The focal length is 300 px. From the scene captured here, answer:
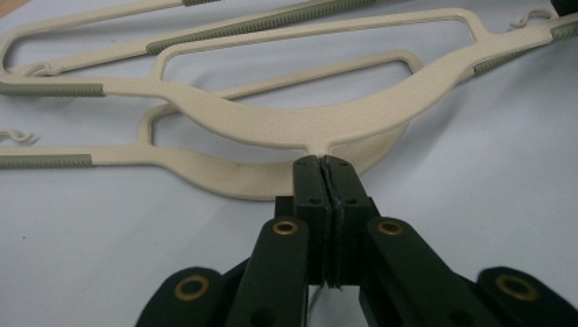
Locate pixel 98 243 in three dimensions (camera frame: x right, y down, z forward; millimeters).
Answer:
(-85, 36, 131)

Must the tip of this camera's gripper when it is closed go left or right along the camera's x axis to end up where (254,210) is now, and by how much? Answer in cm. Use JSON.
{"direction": "left", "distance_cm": 2.5}

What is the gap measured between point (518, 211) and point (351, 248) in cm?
9.3

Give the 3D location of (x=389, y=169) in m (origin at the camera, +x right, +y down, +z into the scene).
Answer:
(0.046, 0.003, 0.137)

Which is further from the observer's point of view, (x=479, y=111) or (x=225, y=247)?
(x=479, y=111)

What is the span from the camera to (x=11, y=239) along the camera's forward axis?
136mm

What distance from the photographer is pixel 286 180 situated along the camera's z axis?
124 millimetres

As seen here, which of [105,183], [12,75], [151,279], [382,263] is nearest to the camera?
[382,263]

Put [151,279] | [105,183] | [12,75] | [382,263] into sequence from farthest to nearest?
[12,75]
[105,183]
[151,279]
[382,263]

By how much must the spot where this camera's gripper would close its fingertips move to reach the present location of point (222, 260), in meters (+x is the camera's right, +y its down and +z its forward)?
(-0.037, 0.033, 0.009)

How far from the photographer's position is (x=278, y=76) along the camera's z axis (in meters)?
0.167

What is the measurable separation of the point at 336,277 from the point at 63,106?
0.185 meters

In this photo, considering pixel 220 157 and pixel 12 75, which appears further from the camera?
pixel 12 75

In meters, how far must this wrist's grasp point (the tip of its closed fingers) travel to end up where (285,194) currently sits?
0.014

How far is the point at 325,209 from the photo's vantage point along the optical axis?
0.246 feet

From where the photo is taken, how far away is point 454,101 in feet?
0.497

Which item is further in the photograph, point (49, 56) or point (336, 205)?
point (49, 56)

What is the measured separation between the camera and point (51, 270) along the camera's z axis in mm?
127

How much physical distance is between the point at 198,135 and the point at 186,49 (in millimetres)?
59

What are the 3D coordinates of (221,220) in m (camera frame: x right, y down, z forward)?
(-0.030, 0.025, 0.132)

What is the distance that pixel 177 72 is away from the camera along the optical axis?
0.177m

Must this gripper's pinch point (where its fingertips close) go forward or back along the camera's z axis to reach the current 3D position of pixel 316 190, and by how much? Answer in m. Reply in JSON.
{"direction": "back", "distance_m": 0.033}

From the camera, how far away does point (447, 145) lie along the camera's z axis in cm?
14.0

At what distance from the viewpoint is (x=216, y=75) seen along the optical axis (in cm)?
17.4

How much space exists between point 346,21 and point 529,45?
88 mm

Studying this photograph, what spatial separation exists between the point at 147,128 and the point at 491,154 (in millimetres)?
171

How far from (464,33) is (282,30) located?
0.107m
